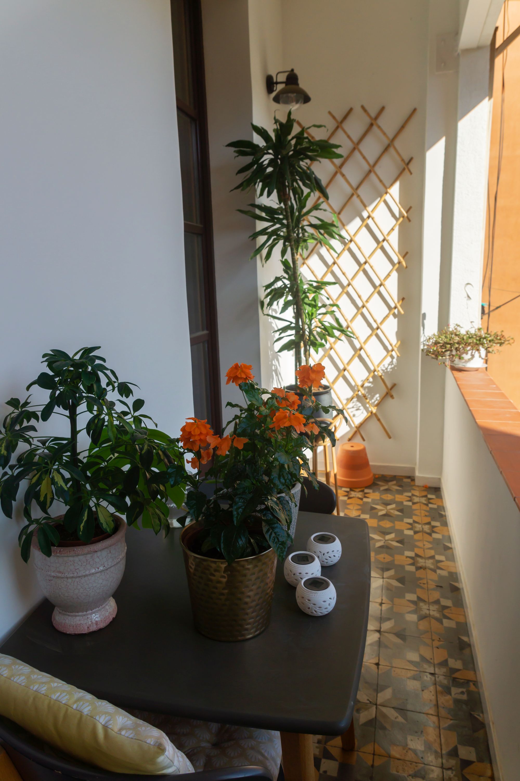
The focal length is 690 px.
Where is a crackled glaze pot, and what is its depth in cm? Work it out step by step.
Position in the image: (83, 581)
Endpoints: (59, 629), (115, 515)
Size in pixels = sqrt((115 - 59)**2 + (629 - 515)**2) = 127 px
Physical size ~ 22.8 cm
Distance from the camera = focal length * physical size / size in pixels = 690 * 22.8 / 127 = 123.9 cm
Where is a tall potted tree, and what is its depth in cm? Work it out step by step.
Position in the image: (290, 231)
Endpoints: (276, 119), (318, 393)
Size in pixels = sqrt((318 - 276)**2 + (393 - 119)**2) = 277 px
Physical size ~ 120.3 cm
Distance from the camera = focal length * physical size / size in pixels = 690 * 120.3 / 277 = 299.7 cm
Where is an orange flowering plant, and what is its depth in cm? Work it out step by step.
Position in the image: (249, 466)
Endpoints: (212, 557), (302, 366)
Size in pixels = sqrt((302 - 212)**2 + (557 - 366)**2) = 211 px
Physical size ~ 38.6 cm
Distance from the camera = focal length * physical size / size in pixels = 690 * 38.6 / 211 = 126.2 cm
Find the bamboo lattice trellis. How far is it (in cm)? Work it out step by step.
Position in the image: (363, 265)
Endpoints: (361, 436), (363, 105)
Size in pixels = sqrt((363 - 361)**2 + (436 - 105)**2) = 331 px
Physical size ~ 171.0 cm
Distance from the camera = focal length * physical size / size in pixels = 690 * 171.0 / 331 = 356.5 cm
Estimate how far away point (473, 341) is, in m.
2.92
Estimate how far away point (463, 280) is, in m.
3.16
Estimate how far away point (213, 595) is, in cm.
122.0
